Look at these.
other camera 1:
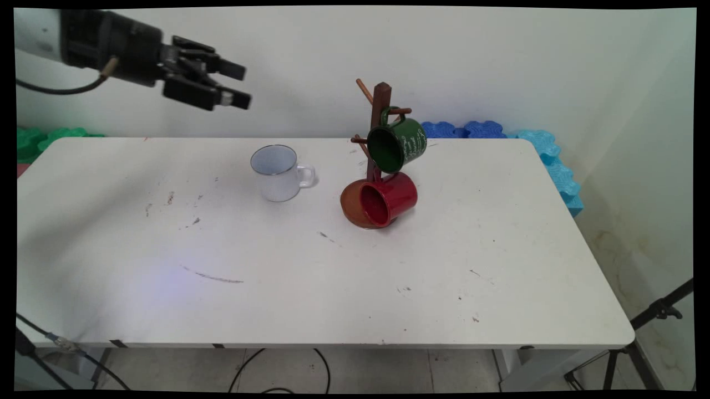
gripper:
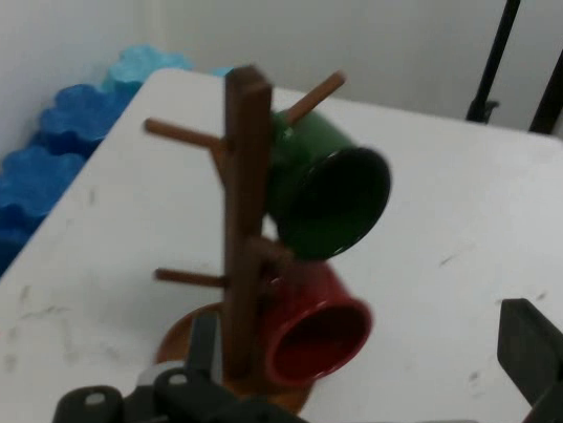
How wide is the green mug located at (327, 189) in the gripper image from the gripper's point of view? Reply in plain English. For the green mug located at (327, 189) in the gripper image, the width is 0.085 m.
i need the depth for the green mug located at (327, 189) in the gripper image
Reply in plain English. From the look of it, the green mug located at (327, 189) in the gripper image is 0.455 m from the camera.
